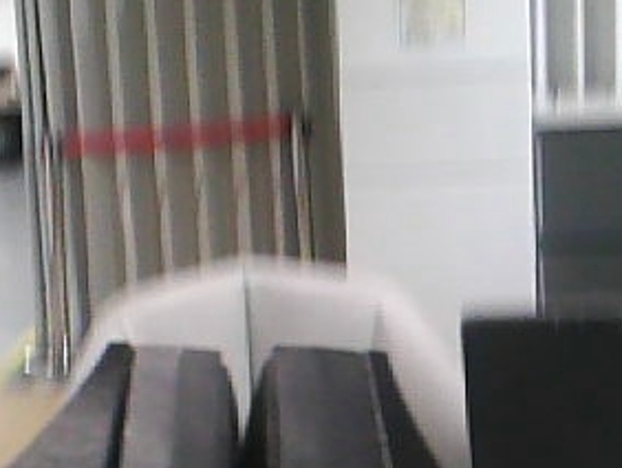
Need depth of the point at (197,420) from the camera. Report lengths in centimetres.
10.1 centimetres.
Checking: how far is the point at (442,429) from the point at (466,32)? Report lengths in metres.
2.394 metres.
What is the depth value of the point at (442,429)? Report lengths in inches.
44.8 inches.
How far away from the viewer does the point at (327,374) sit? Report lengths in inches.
4.3 inches.
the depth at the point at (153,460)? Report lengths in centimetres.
9.3 centimetres.
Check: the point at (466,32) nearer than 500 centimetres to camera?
Yep.
